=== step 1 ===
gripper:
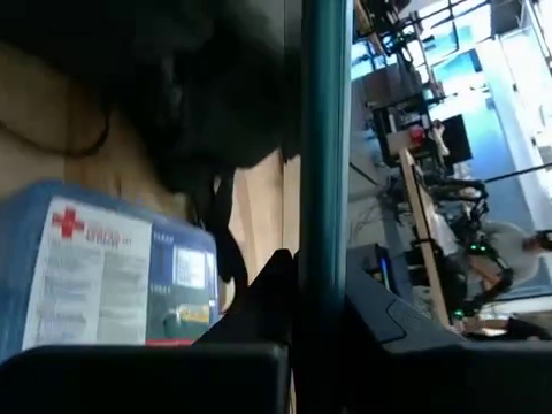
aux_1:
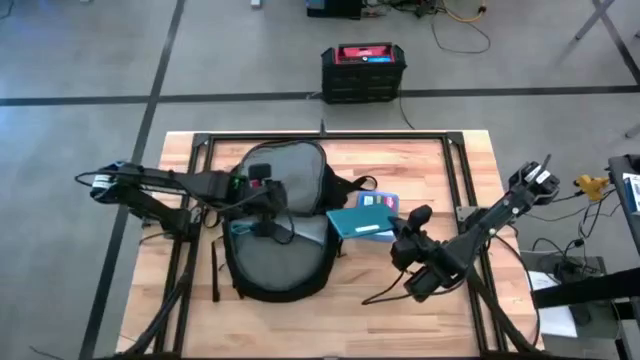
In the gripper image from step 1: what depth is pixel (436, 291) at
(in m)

2.403 m

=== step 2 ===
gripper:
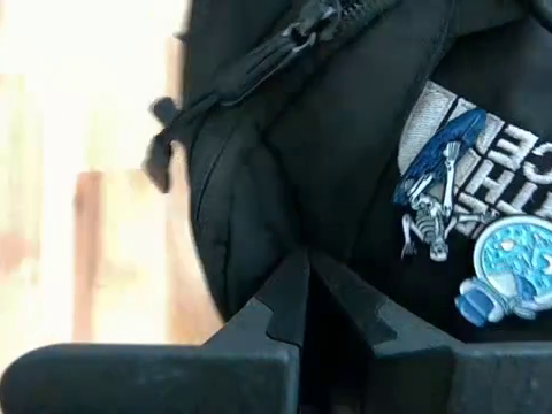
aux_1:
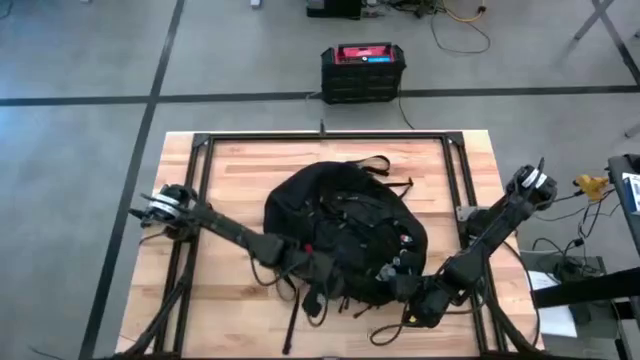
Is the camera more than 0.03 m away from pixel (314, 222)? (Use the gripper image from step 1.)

yes

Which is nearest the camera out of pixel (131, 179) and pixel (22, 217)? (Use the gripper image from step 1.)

pixel (22, 217)

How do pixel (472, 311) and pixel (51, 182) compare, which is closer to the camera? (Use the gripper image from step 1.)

pixel (51, 182)

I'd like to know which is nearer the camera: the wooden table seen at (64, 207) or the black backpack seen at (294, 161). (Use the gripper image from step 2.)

the black backpack

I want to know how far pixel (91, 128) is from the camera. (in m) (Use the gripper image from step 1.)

0.295 m

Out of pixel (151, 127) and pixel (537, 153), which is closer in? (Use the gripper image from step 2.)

pixel (537, 153)

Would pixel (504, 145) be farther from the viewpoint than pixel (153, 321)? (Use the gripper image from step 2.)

no

